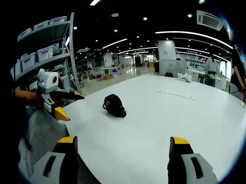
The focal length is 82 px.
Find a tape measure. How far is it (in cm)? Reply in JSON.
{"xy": [114, 105], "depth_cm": 32.7}
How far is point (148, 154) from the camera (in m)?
0.170
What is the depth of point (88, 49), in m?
4.222
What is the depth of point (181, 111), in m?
0.307
